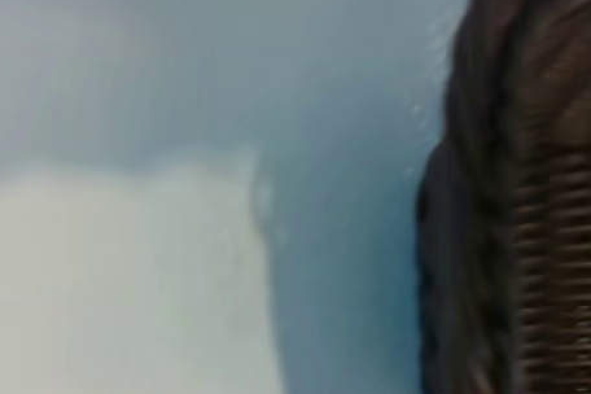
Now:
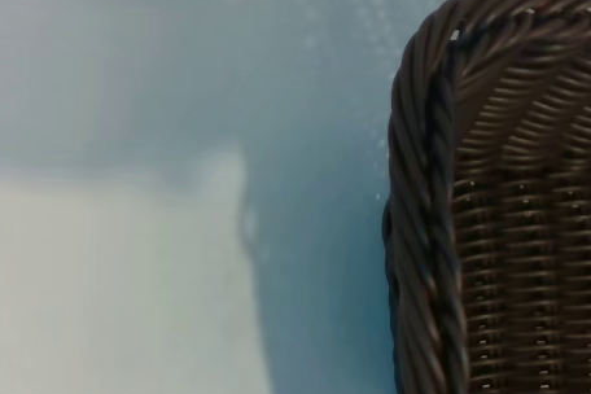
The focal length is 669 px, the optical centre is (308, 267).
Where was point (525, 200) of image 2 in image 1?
[576, 178]
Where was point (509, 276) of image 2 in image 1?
[553, 266]
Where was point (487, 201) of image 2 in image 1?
[534, 179]
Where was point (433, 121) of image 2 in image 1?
[503, 91]
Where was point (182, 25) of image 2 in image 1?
out of view
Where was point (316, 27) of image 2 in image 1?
out of view
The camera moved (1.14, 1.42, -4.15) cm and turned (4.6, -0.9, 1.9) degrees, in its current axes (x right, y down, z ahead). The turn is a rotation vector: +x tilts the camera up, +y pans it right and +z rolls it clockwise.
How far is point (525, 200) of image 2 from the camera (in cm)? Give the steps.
Same point in image 1: (576, 178)
Lens distortion: small
Without the rotation = (576, 178) rotated by (-4.6, 0.9, -1.9) degrees = (584, 223)
Disparity in x = 584 - 525 = 59 px
Pixels from centre = 584 - 308 = 276 px
Depth = (focal length · move right - pixels from centre · move ahead) / disparity = (669 · 1.14 - 276 · (-4.15)) / 59 = (762.66 - (-1145.4)) / 59 = 1908.06 / 59 = 32.3 cm
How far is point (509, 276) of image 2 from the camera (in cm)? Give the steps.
Same point in image 1: (553, 266)
Lens distortion: small
Without the rotation = (553, 266) rotated by (-4.6, 0.9, -1.9) degrees = (566, 312)
Disparity in x = 566 - 509 = 57 px
Pixels from centre = 566 - 308 = 258 px
Depth = (focal length · move right - pixels from centre · move ahead) / disparity = (669 · 1.14 - 258 · (-4.15)) / 57 = (762.66 - (-1070.7)) / 57 = 1833.36 / 57 = 32.2 cm
